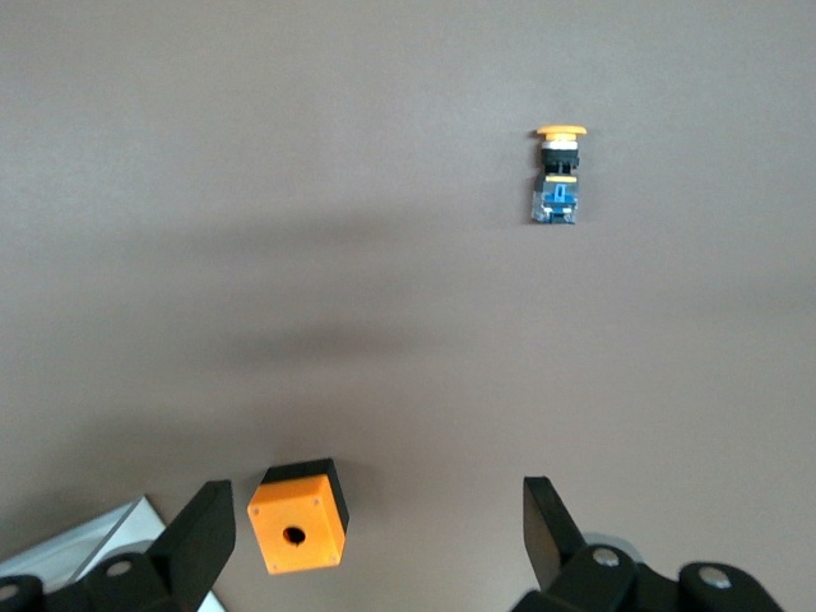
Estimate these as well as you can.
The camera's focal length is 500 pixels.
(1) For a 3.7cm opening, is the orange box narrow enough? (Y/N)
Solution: N
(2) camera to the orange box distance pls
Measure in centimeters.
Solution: 45.4cm
